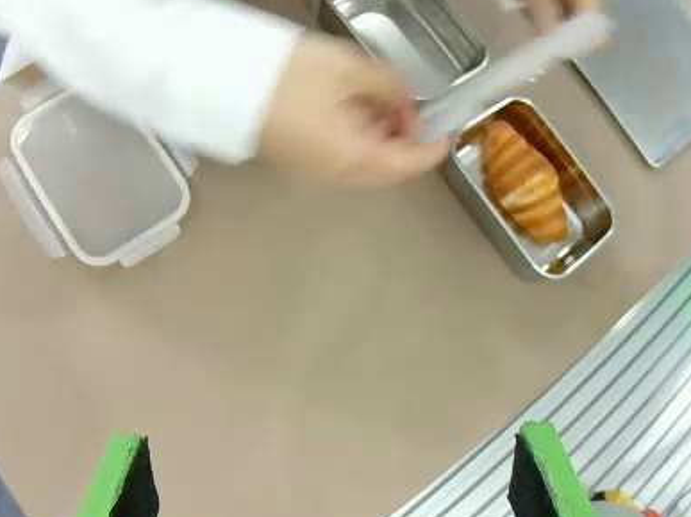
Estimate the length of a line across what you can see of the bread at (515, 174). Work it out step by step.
Real size ~ 13.7 cm
Edge pixels: (484, 139), (566, 232)
Apparent size = sqrt((566 - 484)**2 + (232 - 139)**2) = 124 px
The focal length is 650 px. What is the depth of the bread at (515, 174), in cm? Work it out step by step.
Distance from the camera = focal length * real size / apparent size = 650 * 13.7 / 124 = 71.8 cm
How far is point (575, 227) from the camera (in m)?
0.691
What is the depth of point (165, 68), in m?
0.368
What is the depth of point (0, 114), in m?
0.605
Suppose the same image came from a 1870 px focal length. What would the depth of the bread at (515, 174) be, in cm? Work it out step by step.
Distance from the camera = focal length * real size / apparent size = 1870 * 13.7 / 124 = 206.6 cm
